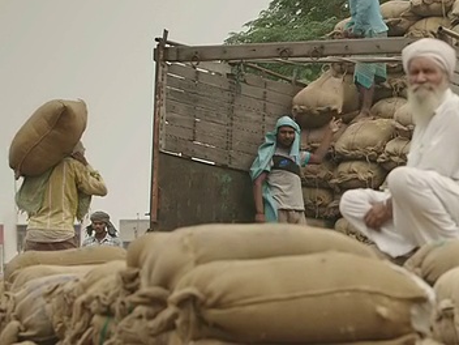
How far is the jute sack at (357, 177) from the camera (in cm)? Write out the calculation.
Endpoints: (330, 177), (386, 173)
True span ≈ 38.8 cm
Span in the image = √((386 − 330)² + (177 − 173)²) = 56 px
Focal length ≈ 1790 px
Distance = focal length × true span ÷ span in the image = 1790 × 38.8 ÷ 56 = 1240.2 cm
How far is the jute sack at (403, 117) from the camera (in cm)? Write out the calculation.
Endpoints: (405, 100), (409, 139)
True span ≈ 26.4 cm
Span in the image = √((409 − 405)² + (139 − 100)²) = 39 px
Distance = focal length × true span ÷ span in the image = 1790 × 26.4 ÷ 39 = 1211.7 cm
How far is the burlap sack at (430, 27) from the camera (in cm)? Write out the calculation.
Endpoints: (407, 30), (450, 25)
True span ≈ 34.4 cm
Span in the image = √((450 − 407)² + (30 − 25)²) = 43 px
Distance = focal length × true span ÷ span in the image = 1790 × 34.4 ÷ 43 = 1432.0 cm
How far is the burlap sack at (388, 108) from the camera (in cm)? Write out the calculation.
Endpoints: (369, 110), (406, 102)
True span ≈ 26.8 cm
Span in the image = √((406 − 369)² + (110 − 102)²) = 38 px
Distance = focal length × true span ÷ span in the image = 1790 × 26.8 ÷ 38 = 1262.4 cm
